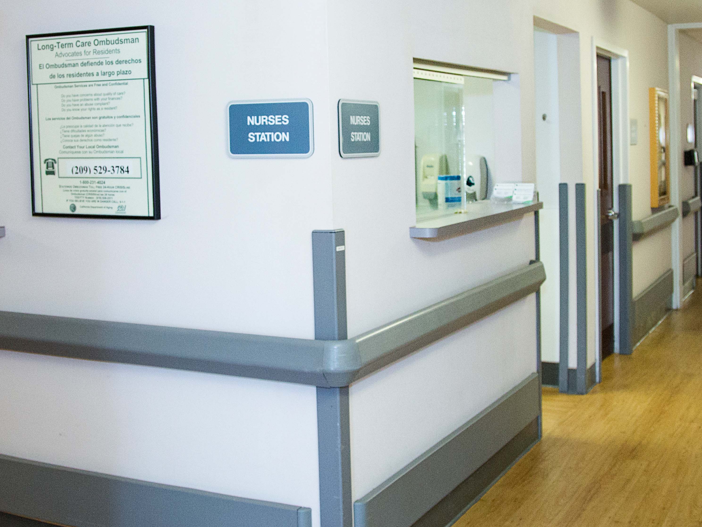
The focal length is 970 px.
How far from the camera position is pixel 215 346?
316cm

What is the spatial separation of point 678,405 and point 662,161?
298 cm

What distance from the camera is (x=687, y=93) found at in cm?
925

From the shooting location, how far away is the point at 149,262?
132 inches

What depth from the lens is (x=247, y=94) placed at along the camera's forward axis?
3113 mm

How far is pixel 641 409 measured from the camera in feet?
17.9

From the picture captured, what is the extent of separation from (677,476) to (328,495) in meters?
2.04

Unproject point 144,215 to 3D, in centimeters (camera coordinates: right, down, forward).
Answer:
(-71, -16, 333)

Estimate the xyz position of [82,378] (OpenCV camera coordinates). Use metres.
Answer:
(-0.96, 0.41, 3.53)

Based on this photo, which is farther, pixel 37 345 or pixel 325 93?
pixel 37 345

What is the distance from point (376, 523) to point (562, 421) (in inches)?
91.4

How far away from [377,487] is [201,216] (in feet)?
3.58

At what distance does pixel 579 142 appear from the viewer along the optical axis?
577 centimetres

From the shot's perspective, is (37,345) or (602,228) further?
(602,228)

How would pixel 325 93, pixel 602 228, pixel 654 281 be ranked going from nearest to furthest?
pixel 325 93 → pixel 602 228 → pixel 654 281

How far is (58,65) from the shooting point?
344 cm

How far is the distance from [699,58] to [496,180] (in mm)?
6593

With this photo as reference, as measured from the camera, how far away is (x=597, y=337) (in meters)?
6.15

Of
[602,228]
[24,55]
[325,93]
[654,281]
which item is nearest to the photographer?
[325,93]

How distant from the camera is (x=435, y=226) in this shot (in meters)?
3.52

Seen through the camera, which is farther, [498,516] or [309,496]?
[498,516]

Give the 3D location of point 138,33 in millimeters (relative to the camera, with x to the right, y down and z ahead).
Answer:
(-716, -774, 3269)

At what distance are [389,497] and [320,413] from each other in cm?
47
